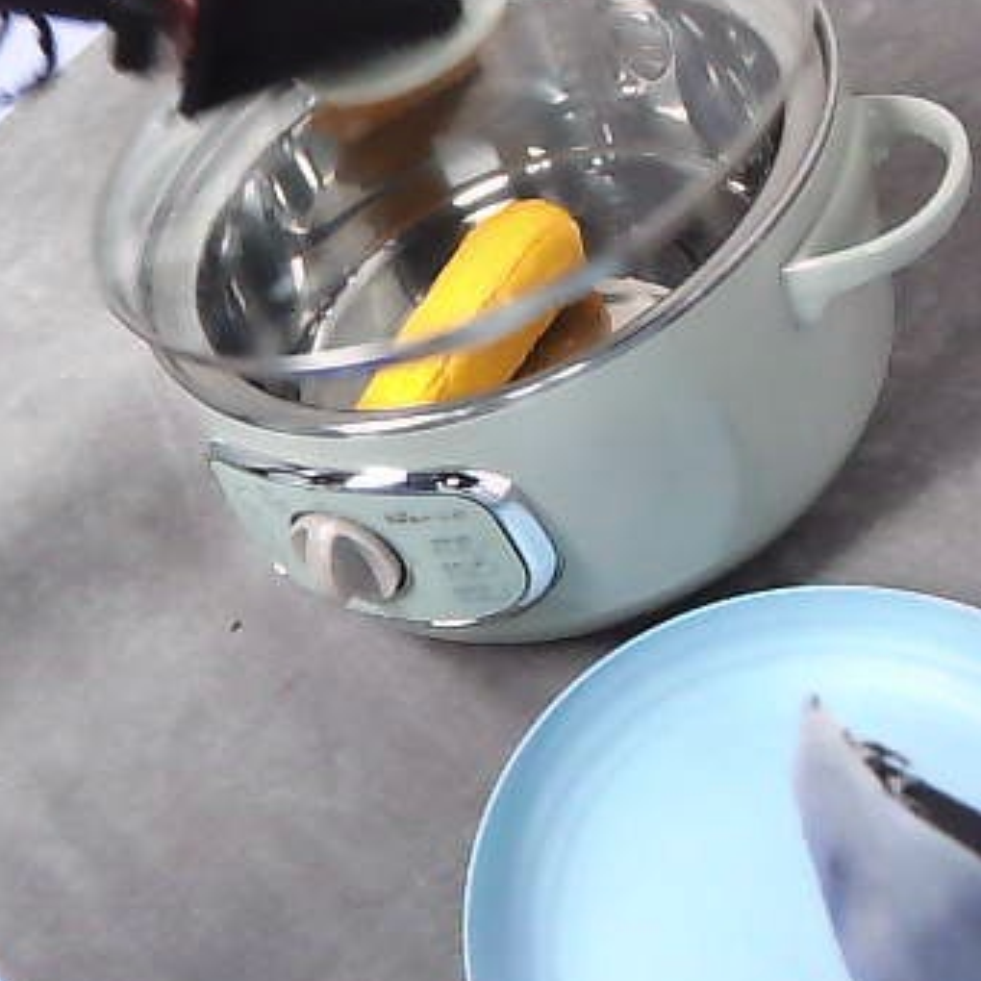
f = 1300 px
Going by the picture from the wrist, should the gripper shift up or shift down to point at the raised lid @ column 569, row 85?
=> As shown by the wrist cam, the gripper reaches the raised lid @ column 569, row 85 in aim by moving up.
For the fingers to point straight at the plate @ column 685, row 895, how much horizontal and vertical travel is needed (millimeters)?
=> Getting the TCP in line with the plate @ column 685, row 895 takes 96 mm to the right and 172 mm down.
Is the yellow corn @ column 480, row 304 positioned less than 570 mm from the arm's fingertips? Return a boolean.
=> true
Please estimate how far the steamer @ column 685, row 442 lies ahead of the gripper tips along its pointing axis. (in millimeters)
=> The approach-axis offset between the TCP and the steamer @ column 685, row 442 is 241 mm.
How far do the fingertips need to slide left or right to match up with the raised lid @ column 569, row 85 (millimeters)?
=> The lateral move that lines the hand up with the raised lid @ column 569, row 85 is 80 mm to the right.
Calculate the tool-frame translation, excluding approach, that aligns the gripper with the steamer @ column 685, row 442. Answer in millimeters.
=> To line the gripper up with the steamer @ column 685, row 442 in its own frame, it should move 94 mm to the right and 45 mm down.
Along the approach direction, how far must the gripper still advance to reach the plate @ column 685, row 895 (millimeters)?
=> Along where the gripper points, the separation between its tips and the plate @ column 685, row 895 is 201 mm.
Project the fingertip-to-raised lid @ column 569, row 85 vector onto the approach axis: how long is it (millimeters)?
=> Along the gripper's pointing direction, the raised lid @ column 569, row 85 lies ahead of the fingertips by 404 mm.
